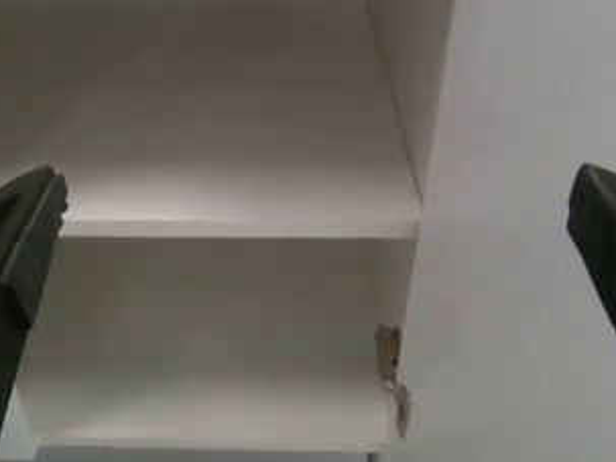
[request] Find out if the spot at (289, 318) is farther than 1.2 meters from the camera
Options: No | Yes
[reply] No
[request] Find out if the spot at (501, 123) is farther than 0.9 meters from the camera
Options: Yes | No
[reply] No
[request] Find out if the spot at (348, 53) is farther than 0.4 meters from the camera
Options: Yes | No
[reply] Yes
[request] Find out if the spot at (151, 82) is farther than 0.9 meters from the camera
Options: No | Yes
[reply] No
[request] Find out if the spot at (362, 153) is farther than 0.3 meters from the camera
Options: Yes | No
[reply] Yes
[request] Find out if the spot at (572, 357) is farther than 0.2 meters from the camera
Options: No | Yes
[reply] Yes
